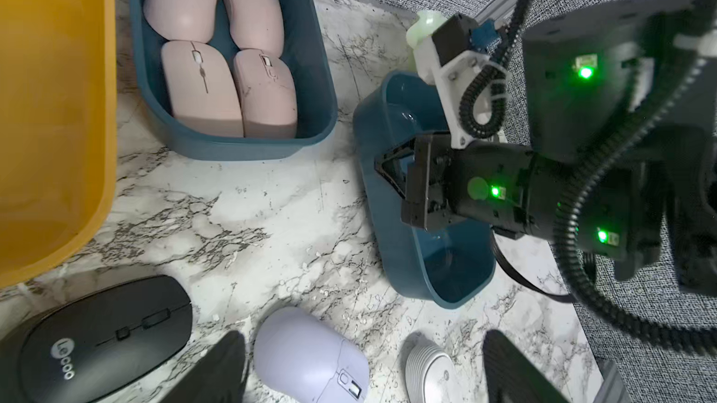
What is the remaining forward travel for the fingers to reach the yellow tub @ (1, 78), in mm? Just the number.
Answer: 150
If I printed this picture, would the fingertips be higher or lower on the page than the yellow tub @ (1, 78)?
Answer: lower
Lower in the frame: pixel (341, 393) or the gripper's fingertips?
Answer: pixel (341, 393)
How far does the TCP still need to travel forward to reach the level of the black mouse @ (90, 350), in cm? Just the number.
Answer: 5.0
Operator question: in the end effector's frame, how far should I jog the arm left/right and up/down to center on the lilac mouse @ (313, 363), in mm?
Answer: left by 34 and down by 144
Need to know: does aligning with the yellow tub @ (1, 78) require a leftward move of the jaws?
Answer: yep
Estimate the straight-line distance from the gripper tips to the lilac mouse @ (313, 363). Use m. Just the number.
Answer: 0.171
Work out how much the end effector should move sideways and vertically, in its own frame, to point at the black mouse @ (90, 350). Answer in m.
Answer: left by 0.150 and down by 0.075
